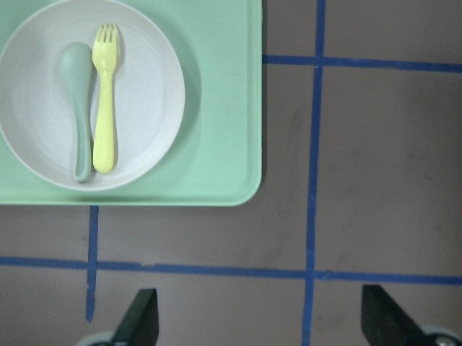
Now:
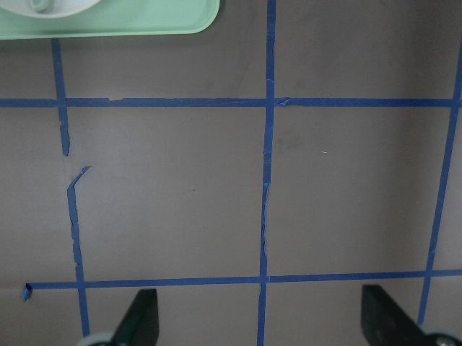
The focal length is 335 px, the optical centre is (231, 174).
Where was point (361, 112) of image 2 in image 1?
[410, 288]
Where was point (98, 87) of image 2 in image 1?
[131, 252]
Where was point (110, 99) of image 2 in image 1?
[142, 264]
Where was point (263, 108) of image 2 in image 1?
[303, 281]
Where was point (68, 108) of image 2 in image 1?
[97, 271]
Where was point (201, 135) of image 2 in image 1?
[234, 306]
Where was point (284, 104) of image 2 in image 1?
[324, 278]
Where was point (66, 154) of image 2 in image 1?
[89, 320]
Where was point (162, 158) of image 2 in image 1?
[189, 329]
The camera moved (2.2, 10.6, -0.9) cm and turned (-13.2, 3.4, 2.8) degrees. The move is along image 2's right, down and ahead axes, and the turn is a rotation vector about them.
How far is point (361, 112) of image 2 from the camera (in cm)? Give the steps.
Match in image 1: (410, 288)
Lens distortion: small
Corrected for the turn = (410, 288) rotated by (13.2, -3.4, -2.8) degrees = (381, 197)
Parallax in y = 197 − 112 = 85 px
Pixels from centre = 197 − 174 = 23 px
Depth = (focal length × move down − pixels from centre × move ahead) / parallax = (335 × 10.6 − 23 × (-0.9)) / 85 = (3551 − (-20.7)) / 85 = 3571.7 / 85 = 42.0 cm
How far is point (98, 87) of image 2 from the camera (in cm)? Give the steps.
Match in image 1: (131, 252)
Lens distortion: small
Corrected for the turn = (131, 252) rotated by (13.2, -3.4, -2.8) degrees = (114, 179)
Parallax in y = 179 − 87 = 92 px
Pixels from centre = 179 − 174 = 5 px
Depth = (focal length × move down − pixels from centre × move ahead) / parallax = (335 × 10.6 − 5 × (-0.9)) / 92 = (3551 − (-4.5)) / 92 = 3555.5 / 92 = 38.6 cm
